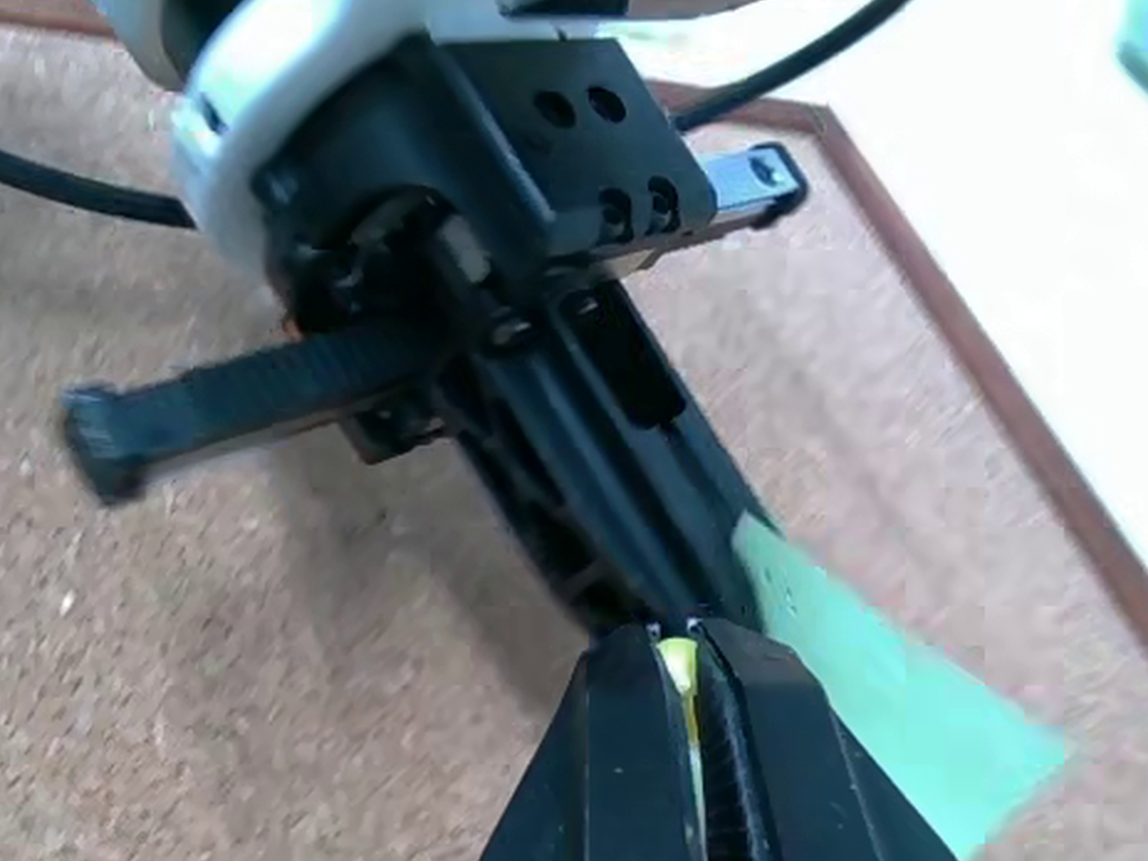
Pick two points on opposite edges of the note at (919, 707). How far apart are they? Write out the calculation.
Actual size ≈ 5.0 cm
Edge pixels: (737, 525), (1021, 808)
Size in the image = √((1021 - 737)² + (808 - 525)²) = 401 px
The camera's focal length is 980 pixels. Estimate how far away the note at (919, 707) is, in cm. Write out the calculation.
Depth = focal length · actual size / size in the image = 980 · 5.0 / 401 = 12.2 cm
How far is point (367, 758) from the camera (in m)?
0.16
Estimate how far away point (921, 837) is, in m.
0.07
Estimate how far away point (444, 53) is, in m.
0.12
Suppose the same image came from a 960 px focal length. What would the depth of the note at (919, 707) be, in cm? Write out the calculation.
Depth = focal length · actual size / size in the image = 960 · 5.0 / 401 = 12.0 cm
